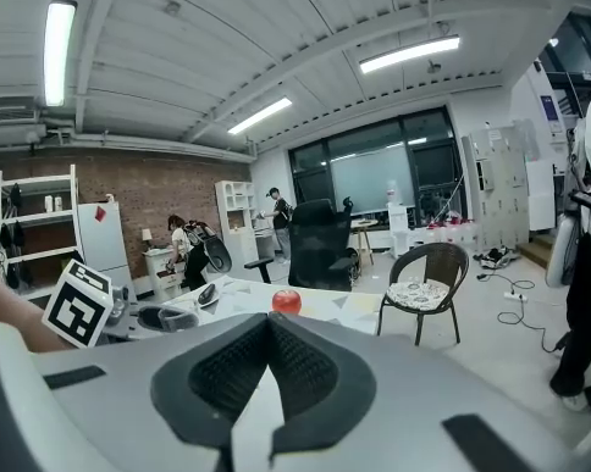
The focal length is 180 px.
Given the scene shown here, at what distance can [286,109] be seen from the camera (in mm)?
2969

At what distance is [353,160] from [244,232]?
109.52 inches

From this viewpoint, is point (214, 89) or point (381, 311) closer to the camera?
point (381, 311)

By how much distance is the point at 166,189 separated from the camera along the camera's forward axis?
9.128 feet

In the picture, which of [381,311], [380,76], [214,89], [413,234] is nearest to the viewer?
[381,311]

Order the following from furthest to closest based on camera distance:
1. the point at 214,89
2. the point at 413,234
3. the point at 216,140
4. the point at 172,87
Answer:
the point at 216,140, the point at 413,234, the point at 214,89, the point at 172,87

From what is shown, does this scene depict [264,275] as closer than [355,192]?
Yes

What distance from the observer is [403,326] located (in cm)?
137.3

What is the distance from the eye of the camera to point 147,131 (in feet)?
7.85

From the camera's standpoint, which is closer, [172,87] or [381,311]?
[381,311]

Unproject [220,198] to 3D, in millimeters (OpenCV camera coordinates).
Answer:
(-1588, -805, 3653)

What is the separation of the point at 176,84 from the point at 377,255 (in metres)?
4.18

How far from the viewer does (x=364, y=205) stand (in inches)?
150.82

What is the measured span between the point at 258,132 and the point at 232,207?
1811 millimetres

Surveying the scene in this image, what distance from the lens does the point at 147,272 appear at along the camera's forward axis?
8.056 feet

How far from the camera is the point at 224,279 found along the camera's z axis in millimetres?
843

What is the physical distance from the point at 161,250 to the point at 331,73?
362.8cm

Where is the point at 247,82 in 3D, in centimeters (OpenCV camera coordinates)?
(-60.7, -214.1, 202.0)

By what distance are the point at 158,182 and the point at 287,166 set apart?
9.454 ft

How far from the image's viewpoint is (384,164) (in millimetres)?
3504

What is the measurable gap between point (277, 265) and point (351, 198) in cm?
212.8

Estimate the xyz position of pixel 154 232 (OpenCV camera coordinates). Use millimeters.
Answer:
(-2383, -34, 2594)

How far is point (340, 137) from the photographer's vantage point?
12.562 ft
